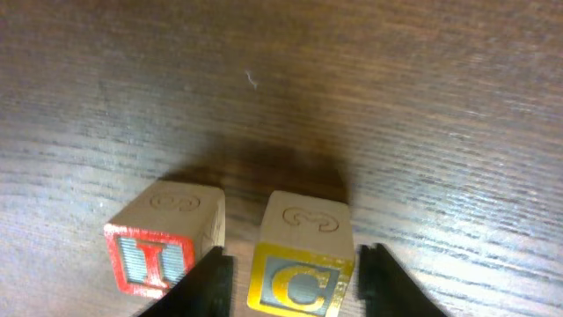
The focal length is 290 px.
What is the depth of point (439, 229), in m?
0.107
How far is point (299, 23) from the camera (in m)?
0.085
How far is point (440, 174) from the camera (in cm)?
9.8
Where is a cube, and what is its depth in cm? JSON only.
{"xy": [303, 259], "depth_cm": 8.1}
